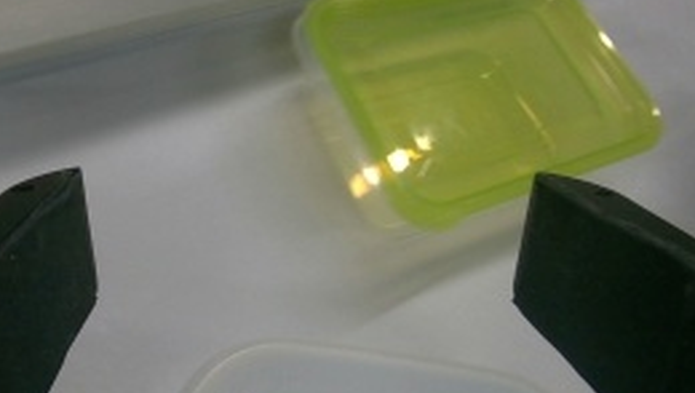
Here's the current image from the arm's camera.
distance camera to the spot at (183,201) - 9 inches
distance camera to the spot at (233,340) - 9 inches
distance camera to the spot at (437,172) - 11 inches
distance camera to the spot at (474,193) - 9 inches
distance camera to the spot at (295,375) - 6 inches
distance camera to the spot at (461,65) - 13 inches
